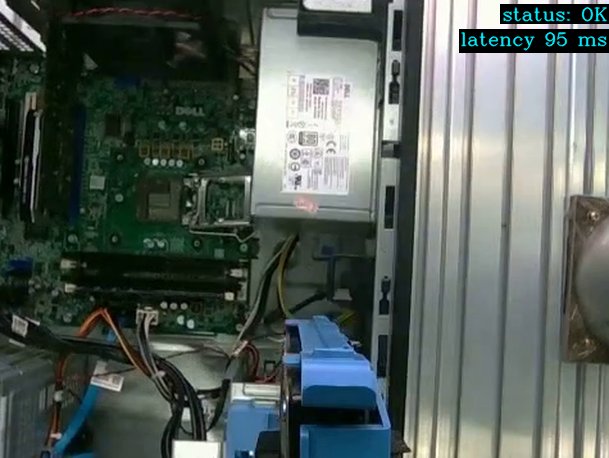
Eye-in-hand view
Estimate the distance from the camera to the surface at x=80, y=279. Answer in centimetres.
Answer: 44.4cm.
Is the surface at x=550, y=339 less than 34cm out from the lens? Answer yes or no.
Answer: No.
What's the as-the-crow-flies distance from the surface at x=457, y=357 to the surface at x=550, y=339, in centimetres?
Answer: 9.1cm.
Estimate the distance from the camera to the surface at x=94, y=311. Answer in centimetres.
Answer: 44.6cm.
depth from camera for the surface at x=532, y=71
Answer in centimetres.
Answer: 50.8cm.
